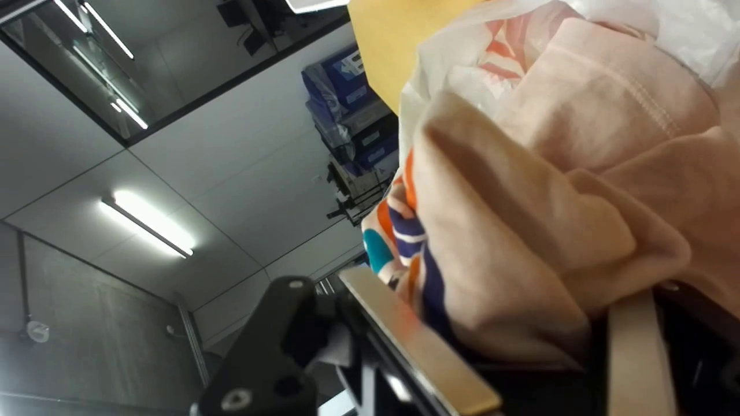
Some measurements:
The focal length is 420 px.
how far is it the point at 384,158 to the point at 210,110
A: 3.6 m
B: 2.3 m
B
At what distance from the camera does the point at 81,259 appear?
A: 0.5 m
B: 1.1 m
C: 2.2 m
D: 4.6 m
D
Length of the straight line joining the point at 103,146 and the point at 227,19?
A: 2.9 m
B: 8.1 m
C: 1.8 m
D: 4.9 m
C
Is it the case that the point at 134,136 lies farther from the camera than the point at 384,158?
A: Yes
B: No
B
